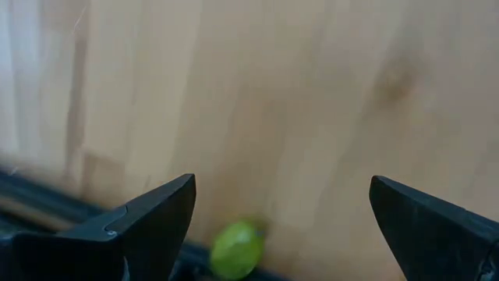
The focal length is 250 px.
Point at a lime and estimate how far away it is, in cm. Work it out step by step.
Position in the image: (236, 249)
Edge pixels: (212, 244), (263, 252)
Size in the image = √((263 − 212)² + (252 − 244)²) = 52 px
True size ≈ 4.6 cm
Depth = focal length × true size ÷ size in the image = 250 × 4.6 ÷ 52 = 22.1 cm
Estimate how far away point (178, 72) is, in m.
0.211
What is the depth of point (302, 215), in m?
0.235
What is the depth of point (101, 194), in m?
0.267
